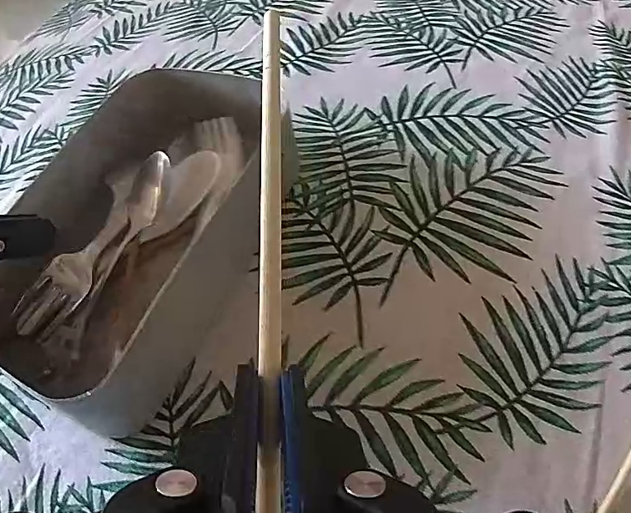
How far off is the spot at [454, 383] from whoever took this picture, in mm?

~228 mm

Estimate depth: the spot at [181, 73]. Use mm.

~306 mm

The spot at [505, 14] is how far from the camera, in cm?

~40.7 cm

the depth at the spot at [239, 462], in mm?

~86 mm

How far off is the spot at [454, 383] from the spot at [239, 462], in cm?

~16.4 cm

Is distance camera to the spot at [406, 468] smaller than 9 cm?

no

